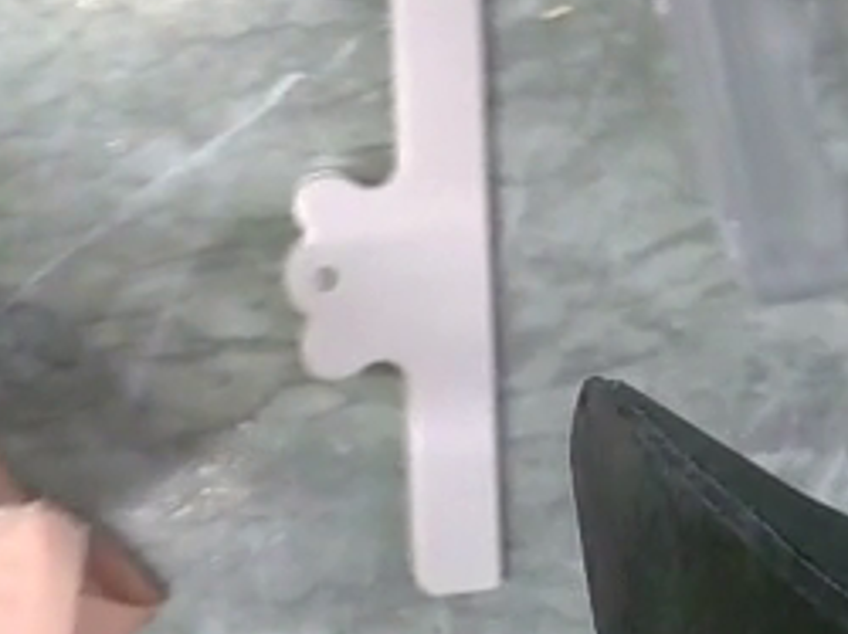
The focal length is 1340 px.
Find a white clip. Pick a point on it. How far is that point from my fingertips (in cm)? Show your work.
Where the fingertips would meet: pixel (214, 403), depth ~ 14.9 cm
White clip: pixel (391, 262), depth ~ 30.6 cm
Forward = object depth - fingertip depth = 30.6 - 14.9 = 15.7 cm
Right of the fingertips ~ 3.5 cm
Down from the fingertips ~ -1.3 cm
Straight-line distance = sqrt(forward**2 + right**2 + down**2) = sqrt(15.7**2 + 3.5**2 + (-1.3)**2) = 16.1 cm
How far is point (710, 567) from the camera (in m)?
0.103
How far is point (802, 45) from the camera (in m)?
0.287
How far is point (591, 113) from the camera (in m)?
0.297
